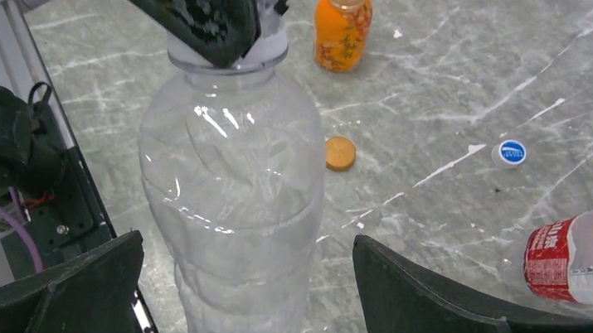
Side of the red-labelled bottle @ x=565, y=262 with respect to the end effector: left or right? Right.
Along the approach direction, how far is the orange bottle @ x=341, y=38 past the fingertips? 31.2 centimetres.
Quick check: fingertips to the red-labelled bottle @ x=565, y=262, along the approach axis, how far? 6.8 centimetres.
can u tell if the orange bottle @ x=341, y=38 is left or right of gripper Right.
